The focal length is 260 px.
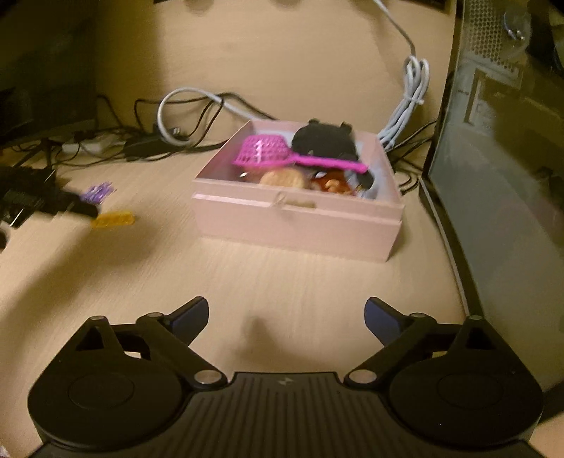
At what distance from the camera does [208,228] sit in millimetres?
263

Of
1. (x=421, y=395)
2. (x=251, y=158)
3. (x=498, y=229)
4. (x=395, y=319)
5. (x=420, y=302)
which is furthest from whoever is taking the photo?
(x=251, y=158)

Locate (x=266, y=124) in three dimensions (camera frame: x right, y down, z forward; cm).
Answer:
(-3.0, -17.5, 37.1)

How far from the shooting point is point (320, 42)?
12.57 inches

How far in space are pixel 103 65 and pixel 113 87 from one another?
0.066 meters

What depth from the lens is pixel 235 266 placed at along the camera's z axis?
0.245 m

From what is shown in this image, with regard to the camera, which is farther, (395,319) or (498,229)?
(498,229)

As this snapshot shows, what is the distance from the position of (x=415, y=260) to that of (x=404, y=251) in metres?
0.016

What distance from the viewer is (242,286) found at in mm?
228

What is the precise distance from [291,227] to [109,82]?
21.15 inches

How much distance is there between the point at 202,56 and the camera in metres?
0.359

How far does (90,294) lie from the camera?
205 millimetres

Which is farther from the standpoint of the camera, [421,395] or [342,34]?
[342,34]

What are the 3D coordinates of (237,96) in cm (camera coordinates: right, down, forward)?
(-8.4, -24.8, 40.2)

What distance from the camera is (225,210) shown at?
24.4 centimetres

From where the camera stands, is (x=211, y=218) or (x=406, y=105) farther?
(x=406, y=105)

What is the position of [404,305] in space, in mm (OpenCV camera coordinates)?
(106, 59, 217)

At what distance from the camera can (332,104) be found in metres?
0.384

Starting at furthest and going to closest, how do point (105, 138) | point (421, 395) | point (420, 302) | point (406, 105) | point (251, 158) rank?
1. point (105, 138)
2. point (406, 105)
3. point (251, 158)
4. point (420, 302)
5. point (421, 395)

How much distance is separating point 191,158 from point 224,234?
0.744 feet

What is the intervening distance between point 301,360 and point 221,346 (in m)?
0.060

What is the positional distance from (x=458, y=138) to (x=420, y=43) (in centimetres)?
18.0

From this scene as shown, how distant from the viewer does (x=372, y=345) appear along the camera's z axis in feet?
0.623
